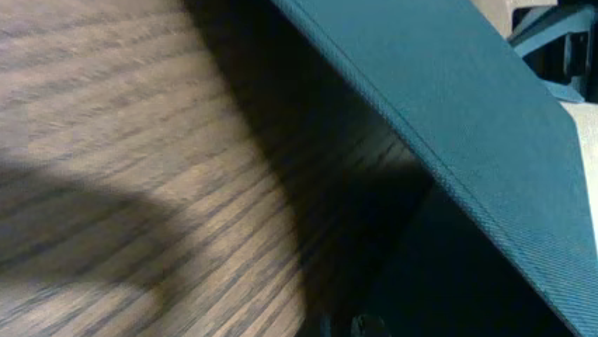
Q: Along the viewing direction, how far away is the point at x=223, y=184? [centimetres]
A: 12.5 centimetres
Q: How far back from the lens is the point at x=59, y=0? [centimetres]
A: 9.6 centimetres
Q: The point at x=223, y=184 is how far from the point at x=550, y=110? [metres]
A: 0.165 metres
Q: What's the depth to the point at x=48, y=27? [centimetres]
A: 9.3 centimetres
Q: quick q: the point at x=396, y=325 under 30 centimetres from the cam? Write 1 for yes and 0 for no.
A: 1
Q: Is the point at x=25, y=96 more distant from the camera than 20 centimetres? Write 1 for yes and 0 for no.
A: 0
